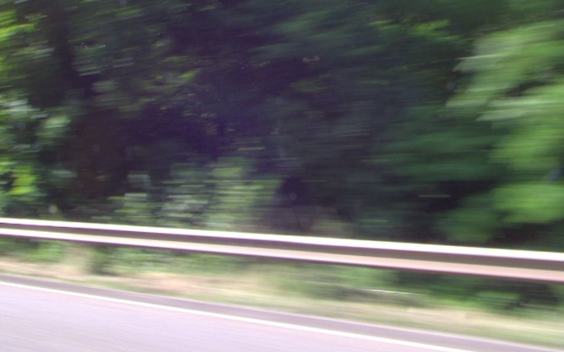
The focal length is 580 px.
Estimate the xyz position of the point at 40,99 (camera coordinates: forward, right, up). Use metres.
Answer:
(14.63, -6.26, 1.91)

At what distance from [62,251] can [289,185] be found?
18.6ft

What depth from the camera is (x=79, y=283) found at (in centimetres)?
800

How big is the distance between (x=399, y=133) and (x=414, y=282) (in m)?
2.60

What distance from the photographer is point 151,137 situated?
1650 cm

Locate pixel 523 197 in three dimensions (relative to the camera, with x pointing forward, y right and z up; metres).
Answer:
(9.46, 3.74, -0.31)

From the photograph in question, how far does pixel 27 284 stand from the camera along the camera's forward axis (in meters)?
7.71

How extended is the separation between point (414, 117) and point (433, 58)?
10.8ft

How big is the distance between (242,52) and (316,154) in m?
3.05

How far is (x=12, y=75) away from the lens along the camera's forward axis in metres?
13.6

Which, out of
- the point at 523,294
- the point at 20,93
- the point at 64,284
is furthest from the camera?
the point at 20,93

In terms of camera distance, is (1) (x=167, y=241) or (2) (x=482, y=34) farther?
(2) (x=482, y=34)

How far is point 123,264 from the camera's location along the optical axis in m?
10.9

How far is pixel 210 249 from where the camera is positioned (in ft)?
25.4

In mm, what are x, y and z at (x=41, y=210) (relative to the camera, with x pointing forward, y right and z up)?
(14647, -6252, -873)

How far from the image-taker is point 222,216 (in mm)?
11214

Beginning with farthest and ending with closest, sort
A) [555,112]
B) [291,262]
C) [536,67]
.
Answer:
[536,67] → [555,112] → [291,262]

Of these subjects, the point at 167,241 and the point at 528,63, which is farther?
the point at 528,63

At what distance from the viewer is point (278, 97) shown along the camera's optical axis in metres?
13.0

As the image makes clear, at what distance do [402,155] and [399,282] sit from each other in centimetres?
228

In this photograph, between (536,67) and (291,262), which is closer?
(291,262)

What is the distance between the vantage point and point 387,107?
37.0ft

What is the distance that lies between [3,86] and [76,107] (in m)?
3.33
